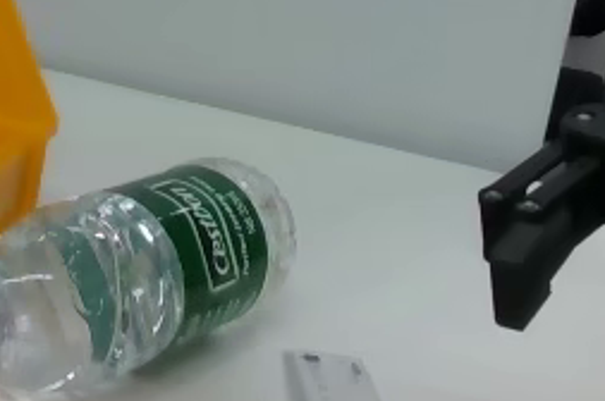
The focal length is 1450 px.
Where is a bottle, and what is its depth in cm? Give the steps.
Location: (106, 278)
Edges: (42, 208), (126, 372)
Size in the image = sqrt((126 - 42)^2 + (372 - 208)^2) = 184 px
Real size: about 5.8 cm
Distance from the camera = focal length * real size / size in the image = 1450 * 5.8 / 184 = 45.7 cm
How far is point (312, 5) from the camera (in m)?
0.812
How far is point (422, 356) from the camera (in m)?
0.540
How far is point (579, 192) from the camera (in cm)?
39.8
